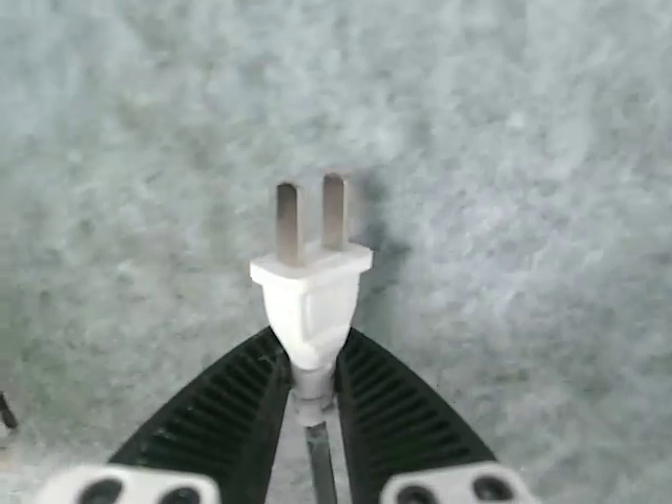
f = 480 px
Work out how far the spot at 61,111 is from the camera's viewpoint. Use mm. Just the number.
110
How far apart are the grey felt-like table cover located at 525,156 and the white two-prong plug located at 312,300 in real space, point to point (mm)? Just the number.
54
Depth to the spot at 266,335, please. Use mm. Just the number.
113
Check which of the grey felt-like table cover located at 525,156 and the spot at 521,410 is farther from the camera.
spot at 521,410
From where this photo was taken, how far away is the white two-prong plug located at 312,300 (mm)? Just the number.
96
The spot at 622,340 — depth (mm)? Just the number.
120
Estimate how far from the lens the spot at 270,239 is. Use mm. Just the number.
117
